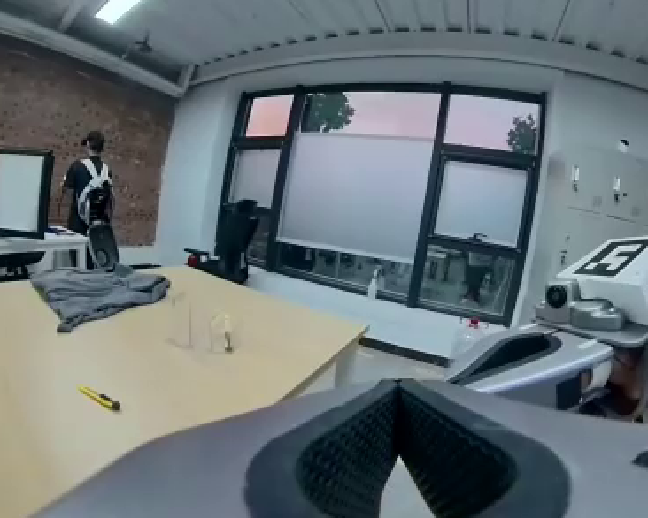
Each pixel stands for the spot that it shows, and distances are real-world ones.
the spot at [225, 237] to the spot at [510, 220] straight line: 2.64 meters
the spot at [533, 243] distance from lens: 1.76 meters
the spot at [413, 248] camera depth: 2.42 meters
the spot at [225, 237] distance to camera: 2.59 meters
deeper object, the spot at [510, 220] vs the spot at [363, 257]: the spot at [363, 257]
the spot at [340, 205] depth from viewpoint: 2.76 meters
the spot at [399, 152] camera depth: 2.42 meters
